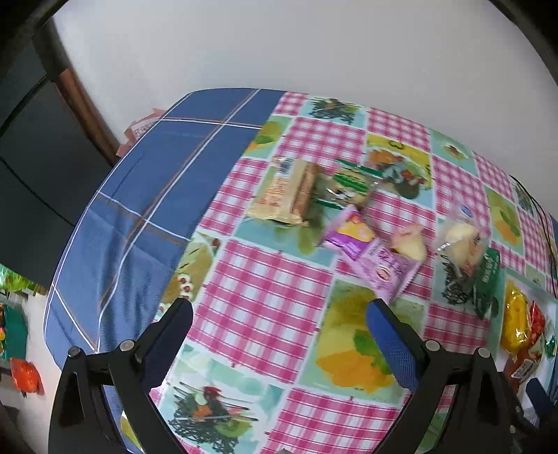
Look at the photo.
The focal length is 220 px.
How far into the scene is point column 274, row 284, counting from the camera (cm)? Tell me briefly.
21.7 cm or so.

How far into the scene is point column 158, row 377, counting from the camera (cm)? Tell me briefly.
6.3 cm or so.

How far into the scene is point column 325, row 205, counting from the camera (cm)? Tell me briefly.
24.8 cm or so.

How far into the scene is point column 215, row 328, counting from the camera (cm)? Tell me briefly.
20.1 cm or so.

